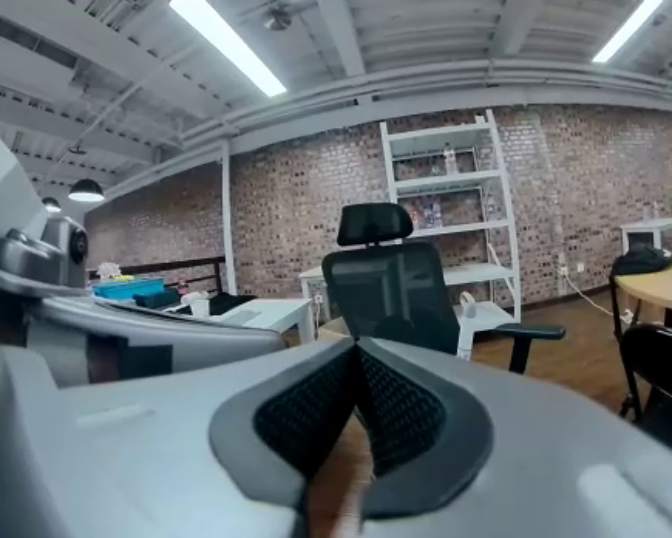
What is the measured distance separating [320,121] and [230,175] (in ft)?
4.685

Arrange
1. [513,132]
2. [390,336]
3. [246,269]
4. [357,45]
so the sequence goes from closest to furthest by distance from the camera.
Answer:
1. [390,336]
2. [357,45]
3. [513,132]
4. [246,269]

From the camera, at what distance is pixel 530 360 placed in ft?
4.299

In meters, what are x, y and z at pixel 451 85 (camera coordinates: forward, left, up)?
(1.935, -1.299, 2.054)

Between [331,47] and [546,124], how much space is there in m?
2.577

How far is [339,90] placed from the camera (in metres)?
1.959

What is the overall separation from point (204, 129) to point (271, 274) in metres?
1.980

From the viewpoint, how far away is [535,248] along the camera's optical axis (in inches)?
76.87

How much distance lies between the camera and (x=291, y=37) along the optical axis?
1513mm

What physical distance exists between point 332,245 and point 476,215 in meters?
1.588

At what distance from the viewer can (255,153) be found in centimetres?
276.7

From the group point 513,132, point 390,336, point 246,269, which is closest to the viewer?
point 390,336

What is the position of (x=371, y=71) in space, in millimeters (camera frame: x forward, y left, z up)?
(2073, -364, 2250)

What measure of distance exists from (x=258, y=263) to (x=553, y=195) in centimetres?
357.0

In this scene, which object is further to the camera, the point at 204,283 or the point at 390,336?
the point at 204,283

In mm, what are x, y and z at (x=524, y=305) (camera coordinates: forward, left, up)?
(2057, -1978, -469)

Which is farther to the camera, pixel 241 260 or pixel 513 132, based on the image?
pixel 241 260

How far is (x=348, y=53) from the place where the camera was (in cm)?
146.1

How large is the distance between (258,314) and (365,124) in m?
2.359

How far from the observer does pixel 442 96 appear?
78.42 inches

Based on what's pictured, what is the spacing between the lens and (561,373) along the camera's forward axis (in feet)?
3.489

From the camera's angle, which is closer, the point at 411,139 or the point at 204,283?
the point at 411,139

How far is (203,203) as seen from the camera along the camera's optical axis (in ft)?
10.208
